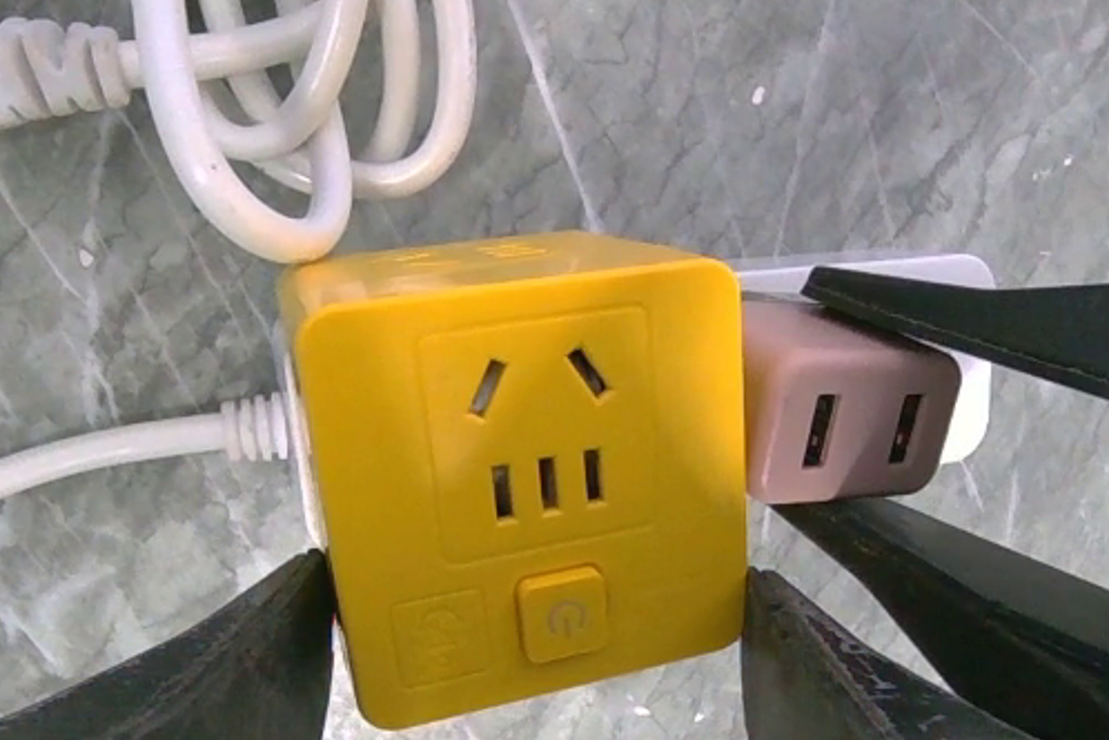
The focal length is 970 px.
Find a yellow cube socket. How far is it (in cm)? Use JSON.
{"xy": [524, 362], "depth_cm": 12.2}
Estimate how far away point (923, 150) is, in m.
0.241
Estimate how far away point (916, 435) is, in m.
0.160
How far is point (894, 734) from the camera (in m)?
0.084
